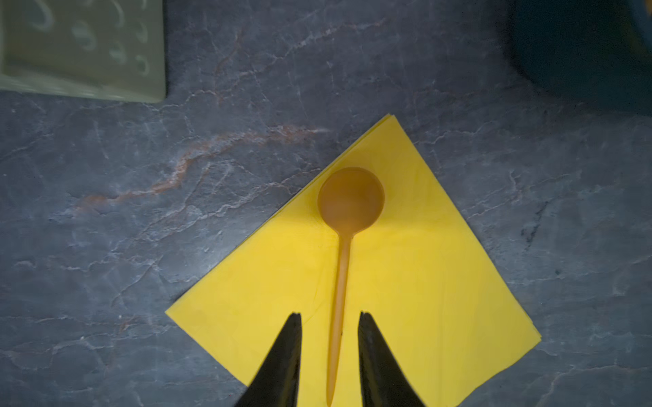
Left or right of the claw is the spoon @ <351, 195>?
That's right.

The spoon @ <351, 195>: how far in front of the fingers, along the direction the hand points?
6.3 centimetres more.

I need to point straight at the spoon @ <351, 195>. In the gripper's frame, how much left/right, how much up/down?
It's 1.6 centimetres right and 2.5 centimetres up.

